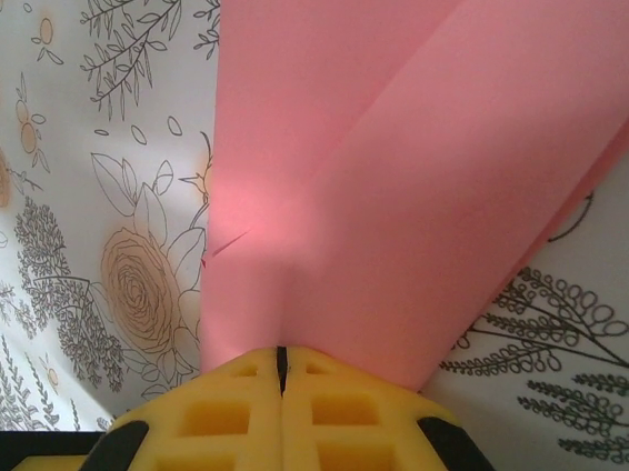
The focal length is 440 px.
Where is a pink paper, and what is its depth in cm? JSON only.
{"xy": [437, 154], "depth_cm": 6.6}
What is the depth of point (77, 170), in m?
0.142
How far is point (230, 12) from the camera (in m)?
0.089
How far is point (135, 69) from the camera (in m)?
0.113
